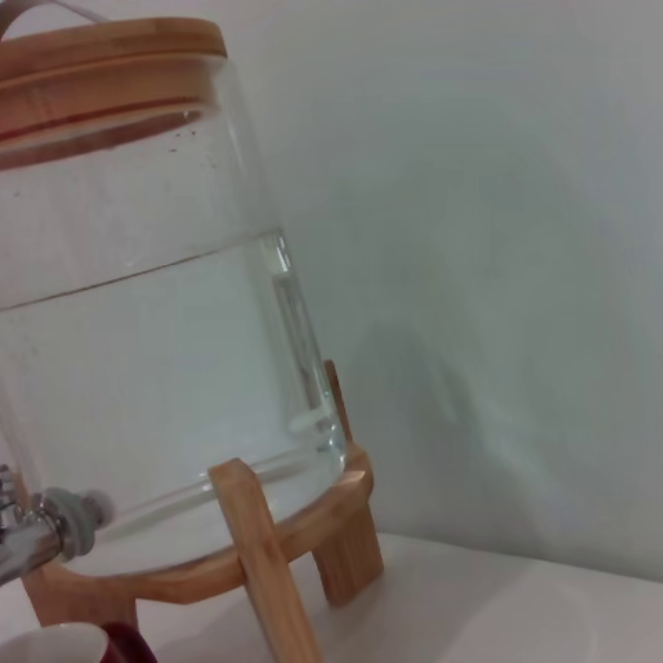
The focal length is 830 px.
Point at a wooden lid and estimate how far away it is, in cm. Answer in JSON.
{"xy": [75, 90], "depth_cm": 32.2}
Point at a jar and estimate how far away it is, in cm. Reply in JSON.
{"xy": [148, 351], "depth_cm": 35.1}
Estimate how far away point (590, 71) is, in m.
0.384
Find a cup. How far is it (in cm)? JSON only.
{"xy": [78, 636], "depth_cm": 36.8}
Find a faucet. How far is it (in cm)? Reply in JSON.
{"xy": [25, 539], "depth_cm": 35.3}
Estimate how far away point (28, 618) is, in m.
0.611
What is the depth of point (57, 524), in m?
0.360
